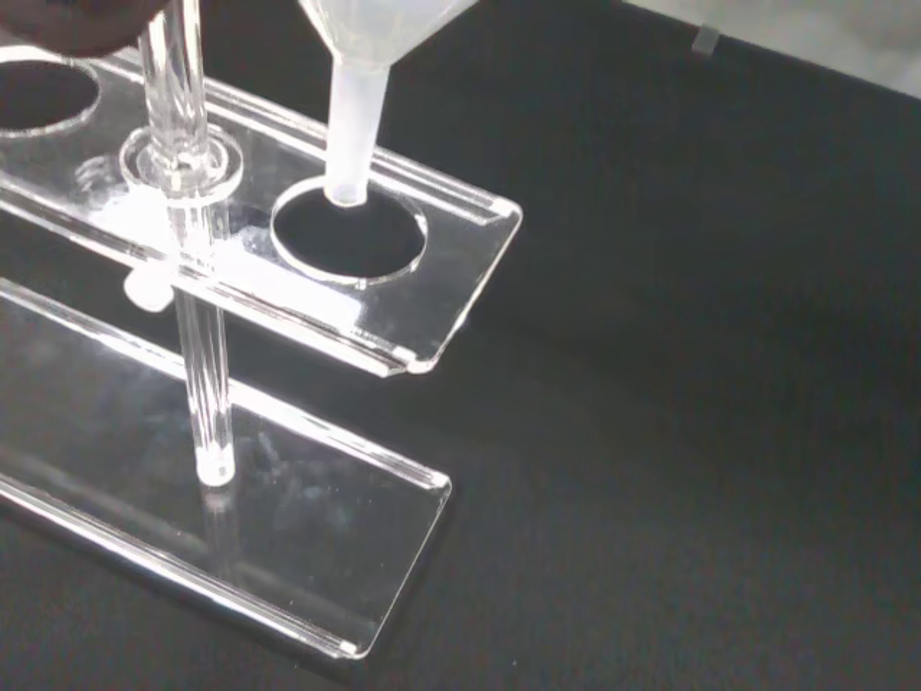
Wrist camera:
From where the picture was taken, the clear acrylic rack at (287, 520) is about 39.5 cm away.
